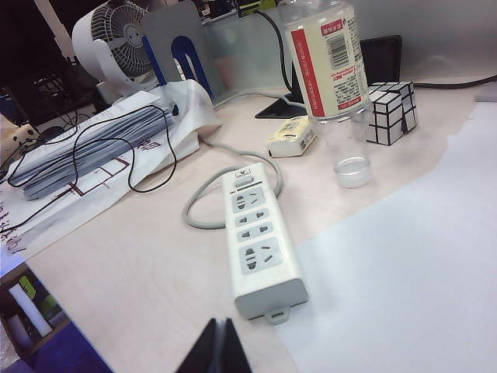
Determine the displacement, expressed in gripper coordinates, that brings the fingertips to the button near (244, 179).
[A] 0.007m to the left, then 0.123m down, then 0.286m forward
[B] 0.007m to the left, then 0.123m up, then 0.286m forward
[A]
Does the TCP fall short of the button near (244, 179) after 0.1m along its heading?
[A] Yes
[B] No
[A]
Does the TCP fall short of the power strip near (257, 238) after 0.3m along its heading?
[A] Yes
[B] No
[B]
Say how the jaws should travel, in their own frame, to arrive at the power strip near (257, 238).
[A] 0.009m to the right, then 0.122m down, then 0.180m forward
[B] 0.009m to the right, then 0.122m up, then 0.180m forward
[A]
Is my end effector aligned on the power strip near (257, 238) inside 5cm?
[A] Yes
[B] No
[B]
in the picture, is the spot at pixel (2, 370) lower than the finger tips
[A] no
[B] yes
[B]
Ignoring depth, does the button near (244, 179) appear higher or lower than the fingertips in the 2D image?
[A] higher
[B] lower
[A]
